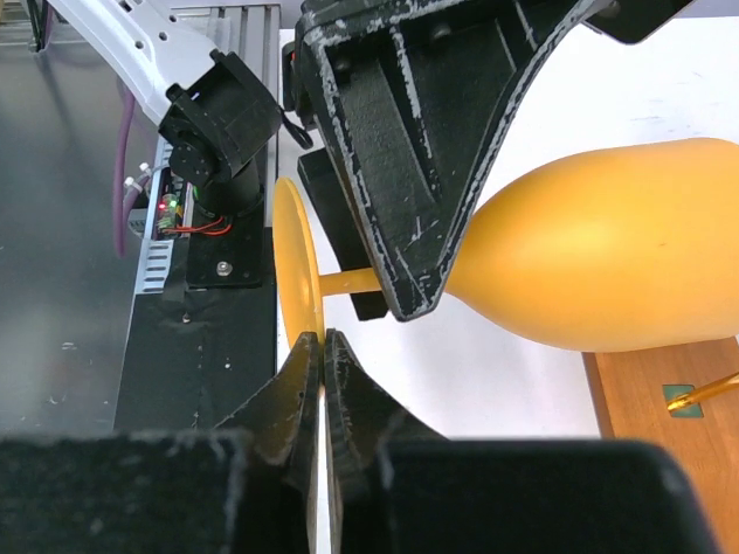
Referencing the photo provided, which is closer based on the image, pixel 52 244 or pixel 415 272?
pixel 415 272

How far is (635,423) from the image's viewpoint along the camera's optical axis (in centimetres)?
39.6

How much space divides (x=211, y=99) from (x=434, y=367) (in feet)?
0.908

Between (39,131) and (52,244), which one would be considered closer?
(52,244)

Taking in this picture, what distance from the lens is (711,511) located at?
0.369 m

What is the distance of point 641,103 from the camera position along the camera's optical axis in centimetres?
58.8

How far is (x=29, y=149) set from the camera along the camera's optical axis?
513 millimetres

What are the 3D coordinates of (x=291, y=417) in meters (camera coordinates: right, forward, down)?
(-0.013, 0.084, 0.024)

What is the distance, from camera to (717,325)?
6.29 inches

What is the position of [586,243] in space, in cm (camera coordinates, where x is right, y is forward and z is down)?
(6.2, 14.9, -0.9)

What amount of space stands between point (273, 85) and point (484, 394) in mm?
408

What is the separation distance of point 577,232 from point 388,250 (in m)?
0.054

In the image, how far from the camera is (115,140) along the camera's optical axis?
20.56 inches

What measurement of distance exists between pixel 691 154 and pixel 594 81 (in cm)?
50.9

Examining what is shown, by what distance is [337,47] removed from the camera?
0.136 meters

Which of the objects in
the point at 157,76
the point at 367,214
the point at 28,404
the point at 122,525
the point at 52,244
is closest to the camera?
the point at 122,525

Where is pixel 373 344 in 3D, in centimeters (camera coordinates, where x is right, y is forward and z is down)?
(0.3, 43.3, 5.7)

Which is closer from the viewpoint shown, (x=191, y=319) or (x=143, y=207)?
(x=191, y=319)

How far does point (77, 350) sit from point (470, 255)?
38.5cm

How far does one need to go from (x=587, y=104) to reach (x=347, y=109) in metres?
0.524

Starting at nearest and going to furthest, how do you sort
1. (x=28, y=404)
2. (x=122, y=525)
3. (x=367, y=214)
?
1. (x=122, y=525)
2. (x=367, y=214)
3. (x=28, y=404)

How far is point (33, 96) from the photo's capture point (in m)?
0.550

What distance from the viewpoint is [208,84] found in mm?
376
